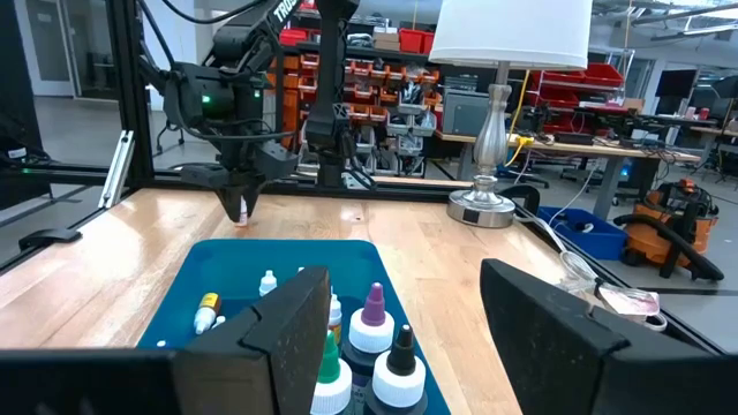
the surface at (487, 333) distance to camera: 38.7 cm
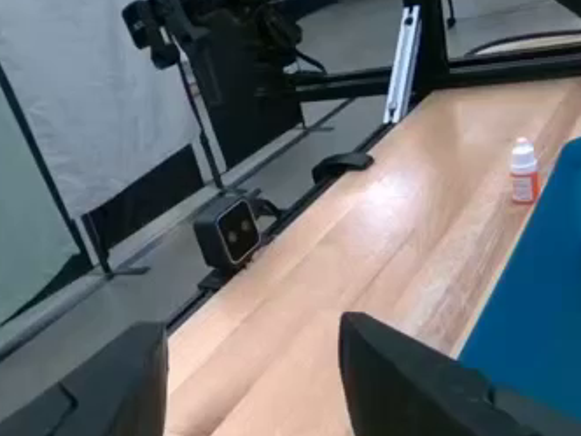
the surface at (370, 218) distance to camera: 50.8 cm
